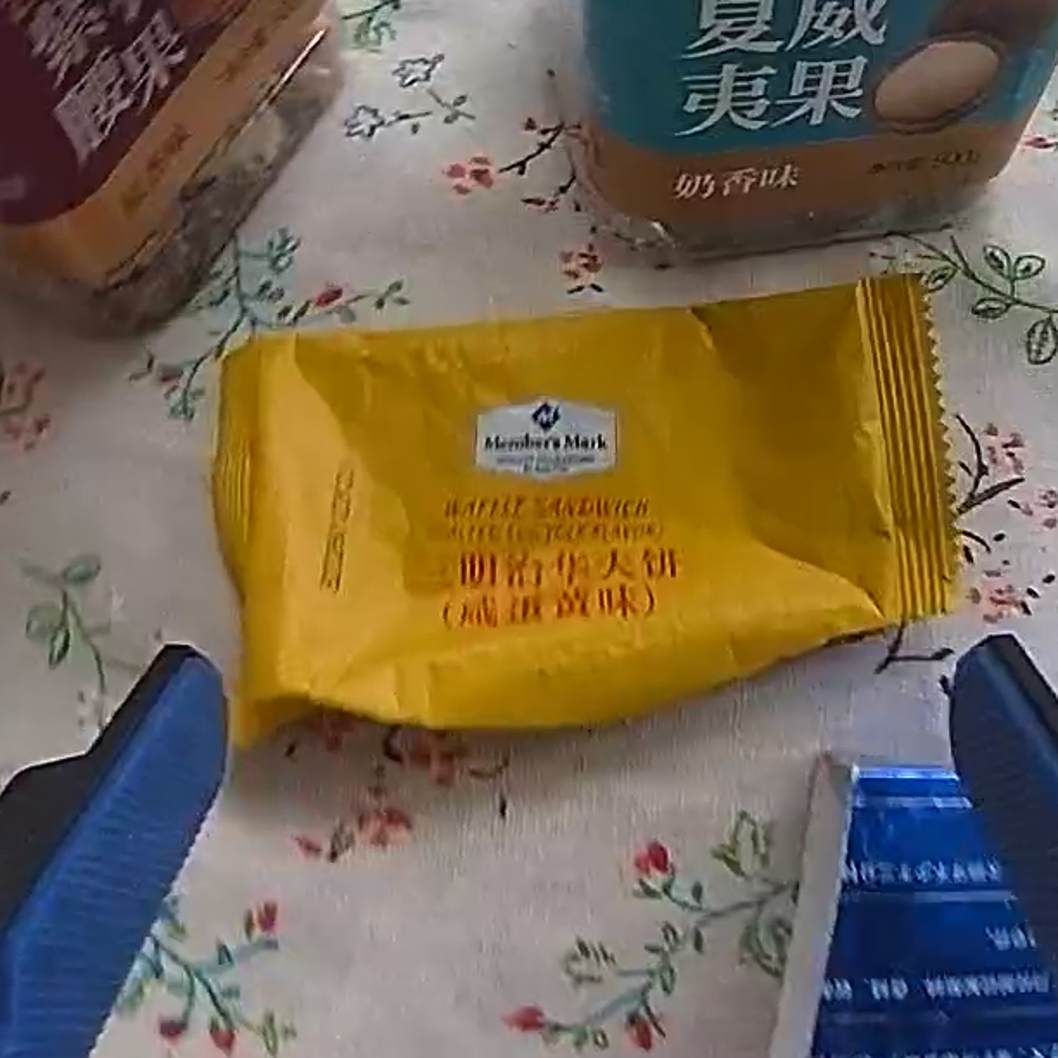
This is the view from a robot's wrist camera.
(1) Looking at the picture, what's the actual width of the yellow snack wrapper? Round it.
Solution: About 3 inches across.
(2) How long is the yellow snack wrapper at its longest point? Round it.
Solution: around 5 inches
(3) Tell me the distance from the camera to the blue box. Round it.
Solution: Its depth is about 5 inches.
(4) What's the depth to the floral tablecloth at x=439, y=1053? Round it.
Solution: That's 6 inches.
